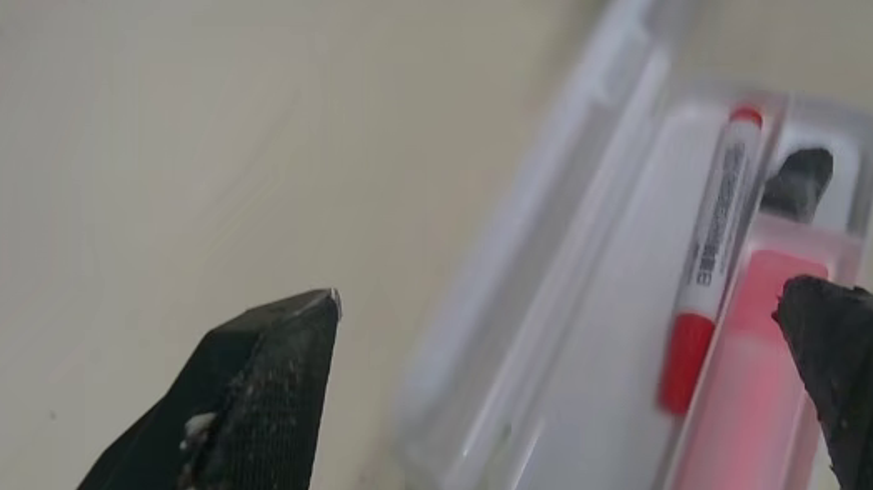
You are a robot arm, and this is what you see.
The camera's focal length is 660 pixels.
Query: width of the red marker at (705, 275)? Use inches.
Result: 0.5
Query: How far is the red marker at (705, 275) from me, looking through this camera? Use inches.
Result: 8.7
